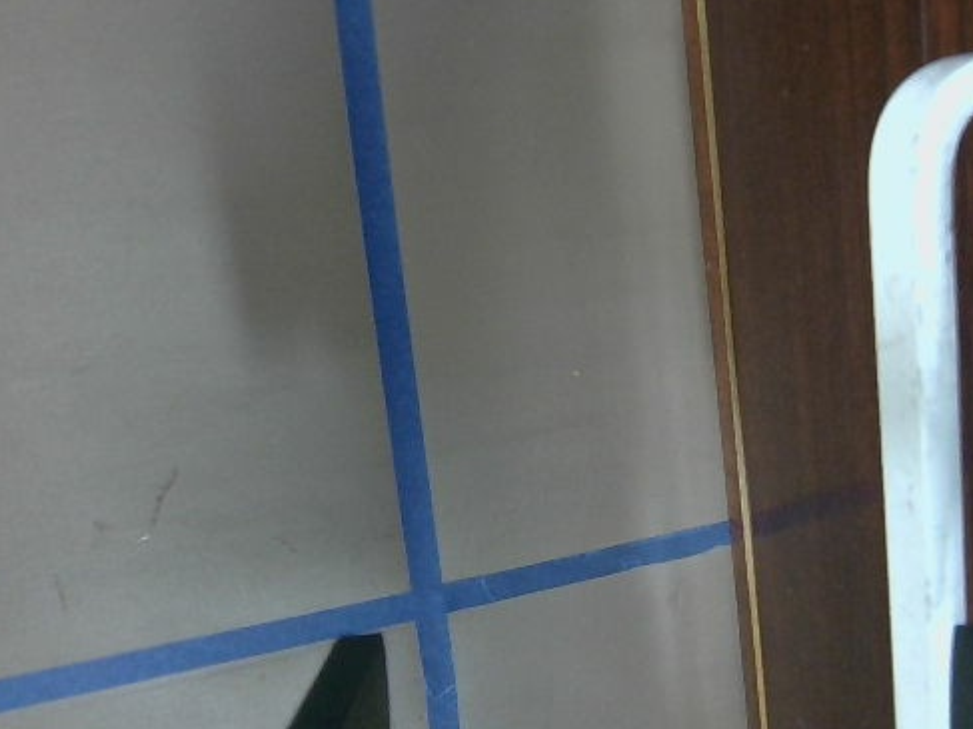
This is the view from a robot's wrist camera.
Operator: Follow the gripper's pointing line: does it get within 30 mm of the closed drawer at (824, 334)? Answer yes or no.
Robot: no
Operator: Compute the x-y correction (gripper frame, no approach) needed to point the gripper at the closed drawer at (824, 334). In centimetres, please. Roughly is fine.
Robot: 5 cm right and 4 cm up
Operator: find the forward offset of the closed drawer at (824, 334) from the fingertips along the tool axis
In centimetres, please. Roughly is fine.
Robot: 9 cm
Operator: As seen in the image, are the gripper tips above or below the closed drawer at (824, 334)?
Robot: below
